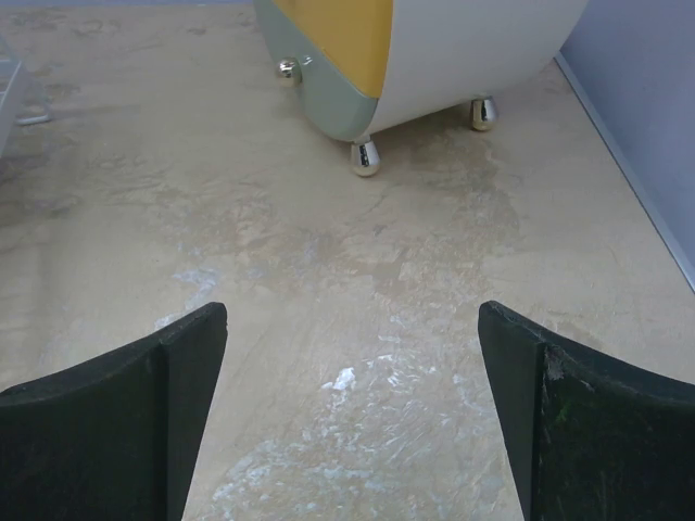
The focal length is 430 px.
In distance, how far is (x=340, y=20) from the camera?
0.826ft

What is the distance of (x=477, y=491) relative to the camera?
0.734 feet

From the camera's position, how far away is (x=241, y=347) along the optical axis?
268mm

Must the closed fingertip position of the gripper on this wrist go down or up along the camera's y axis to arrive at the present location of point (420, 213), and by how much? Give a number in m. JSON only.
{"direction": "up", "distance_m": 0.057}

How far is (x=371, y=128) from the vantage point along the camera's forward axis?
298 mm

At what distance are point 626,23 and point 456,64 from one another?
26.6cm

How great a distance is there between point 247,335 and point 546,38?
0.953ft

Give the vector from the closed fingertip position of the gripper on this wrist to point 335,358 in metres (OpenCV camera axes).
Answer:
(-0.011, 0.042, 0.115)

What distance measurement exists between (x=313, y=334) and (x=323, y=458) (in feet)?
0.245

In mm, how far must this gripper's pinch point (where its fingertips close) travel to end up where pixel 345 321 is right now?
131

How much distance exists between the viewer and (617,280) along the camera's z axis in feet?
0.985

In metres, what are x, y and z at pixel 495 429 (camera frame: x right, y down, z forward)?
(0.080, 0.093, 0.241)

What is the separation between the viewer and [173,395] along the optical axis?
0.348 ft

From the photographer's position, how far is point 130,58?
0.460 meters

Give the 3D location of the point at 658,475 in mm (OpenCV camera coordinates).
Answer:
(45, 31, 63)

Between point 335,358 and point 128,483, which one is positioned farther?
point 335,358

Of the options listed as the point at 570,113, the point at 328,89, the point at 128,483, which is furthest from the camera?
the point at 570,113

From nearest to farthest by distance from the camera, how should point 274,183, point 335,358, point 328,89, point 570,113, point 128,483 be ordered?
point 128,483
point 335,358
point 328,89
point 274,183
point 570,113

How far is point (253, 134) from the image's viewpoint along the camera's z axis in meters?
0.387

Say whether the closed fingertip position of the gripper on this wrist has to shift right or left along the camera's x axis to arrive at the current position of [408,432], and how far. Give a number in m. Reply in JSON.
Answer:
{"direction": "right", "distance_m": 0.032}

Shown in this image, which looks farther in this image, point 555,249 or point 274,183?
point 274,183

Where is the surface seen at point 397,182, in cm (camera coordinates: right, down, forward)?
(3.6, -6.9, 35.2)

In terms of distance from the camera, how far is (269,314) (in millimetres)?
282

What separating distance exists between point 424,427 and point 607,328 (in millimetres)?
142

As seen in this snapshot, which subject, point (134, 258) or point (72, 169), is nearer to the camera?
point (134, 258)

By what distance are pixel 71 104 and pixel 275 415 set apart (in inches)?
14.73

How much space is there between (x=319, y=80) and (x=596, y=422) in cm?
29.5
